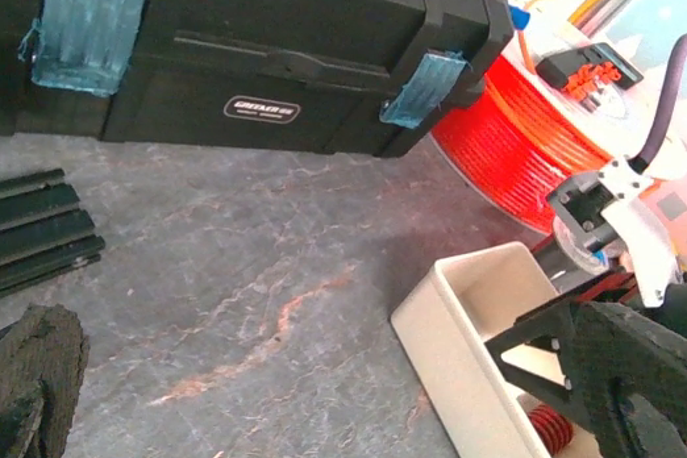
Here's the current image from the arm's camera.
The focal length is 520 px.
### What forward advance puts the fingertips level with the small red spring seen at x=553, y=427?
6.8 in

### In tool terms, how much left/right and up/down until the tool tip points at the small red spring seen at x=553, y=427?
right: 6.0 in / down: 9.4 in

